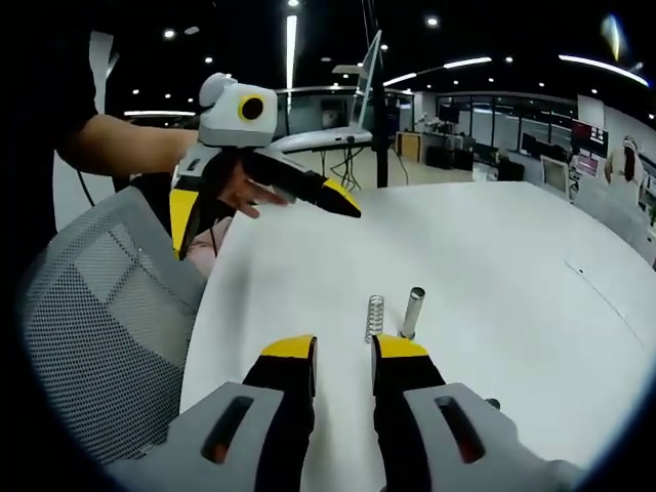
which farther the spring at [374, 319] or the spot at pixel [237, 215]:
The spot at pixel [237, 215].
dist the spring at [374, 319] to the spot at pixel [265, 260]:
7.0 inches.
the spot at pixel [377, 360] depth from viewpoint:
3.1 inches.
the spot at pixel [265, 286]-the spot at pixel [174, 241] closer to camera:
The spot at pixel [174, 241].
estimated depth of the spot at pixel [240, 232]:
15.3 inches.
